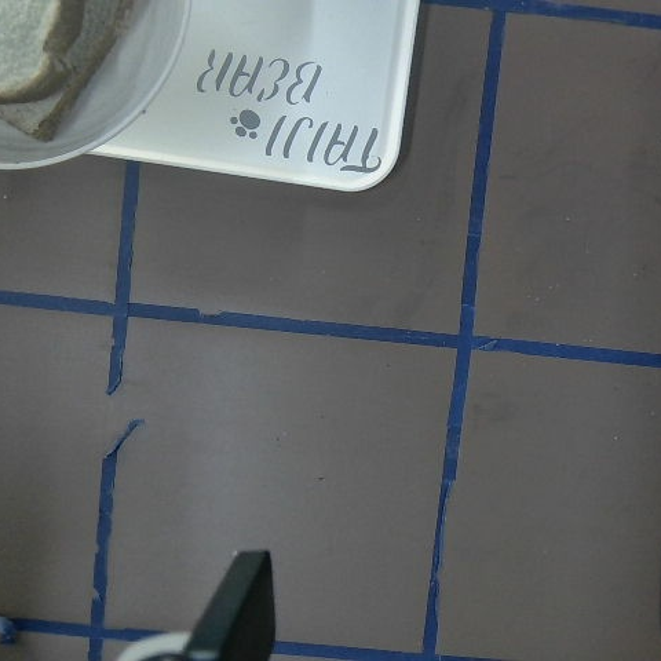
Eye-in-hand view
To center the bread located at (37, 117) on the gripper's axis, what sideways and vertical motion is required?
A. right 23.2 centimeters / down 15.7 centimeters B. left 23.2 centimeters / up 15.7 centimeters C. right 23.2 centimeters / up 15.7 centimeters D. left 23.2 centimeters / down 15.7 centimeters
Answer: B.
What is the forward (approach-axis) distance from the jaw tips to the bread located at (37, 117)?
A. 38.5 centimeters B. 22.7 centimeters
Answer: B.
